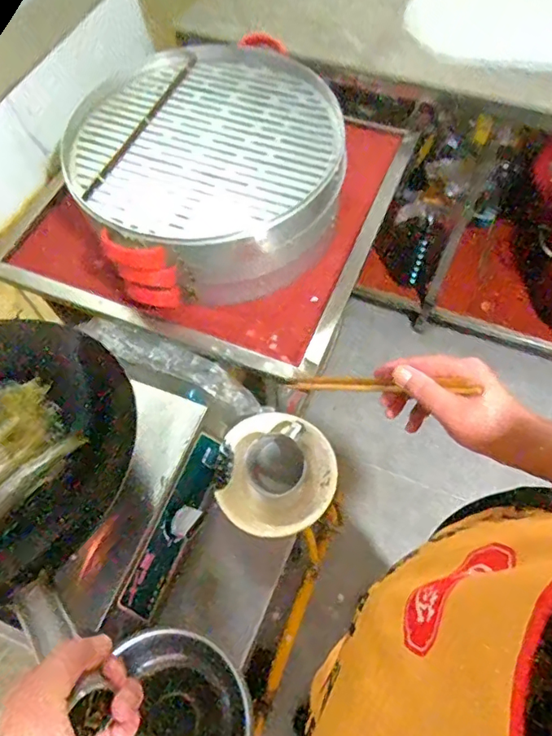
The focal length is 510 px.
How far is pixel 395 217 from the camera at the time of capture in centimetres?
147.4

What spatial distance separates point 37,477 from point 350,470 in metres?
0.919

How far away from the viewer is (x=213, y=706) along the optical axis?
0.647 meters

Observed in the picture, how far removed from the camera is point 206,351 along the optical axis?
0.807m

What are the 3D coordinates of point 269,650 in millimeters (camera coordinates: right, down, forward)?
(-14, 634, 1148)

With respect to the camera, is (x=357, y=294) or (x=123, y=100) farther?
(x=357, y=294)

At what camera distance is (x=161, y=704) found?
0.639 meters

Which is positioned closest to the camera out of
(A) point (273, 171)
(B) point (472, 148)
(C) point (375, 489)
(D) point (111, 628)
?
(D) point (111, 628)

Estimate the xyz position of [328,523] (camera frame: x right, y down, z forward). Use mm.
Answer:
(117, 347, 1136)

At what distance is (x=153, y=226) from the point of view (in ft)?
2.486

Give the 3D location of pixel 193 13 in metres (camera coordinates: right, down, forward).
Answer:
(-0.191, -0.821, 1.182)

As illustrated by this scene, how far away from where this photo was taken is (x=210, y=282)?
80.1cm

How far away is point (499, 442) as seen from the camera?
0.418m

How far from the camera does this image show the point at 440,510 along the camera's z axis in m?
1.324

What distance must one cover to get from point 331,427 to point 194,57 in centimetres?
91.2

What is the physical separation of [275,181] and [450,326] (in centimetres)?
96.3

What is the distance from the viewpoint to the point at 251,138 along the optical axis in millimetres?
798

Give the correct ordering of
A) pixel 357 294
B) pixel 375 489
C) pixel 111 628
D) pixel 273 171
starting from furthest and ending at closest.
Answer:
pixel 357 294
pixel 375 489
pixel 273 171
pixel 111 628

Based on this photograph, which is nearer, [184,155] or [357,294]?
[184,155]

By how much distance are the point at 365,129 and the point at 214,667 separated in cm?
93.8

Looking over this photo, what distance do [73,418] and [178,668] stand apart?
1.146ft

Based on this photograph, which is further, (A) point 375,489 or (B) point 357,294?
(B) point 357,294

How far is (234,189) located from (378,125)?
1.285 feet
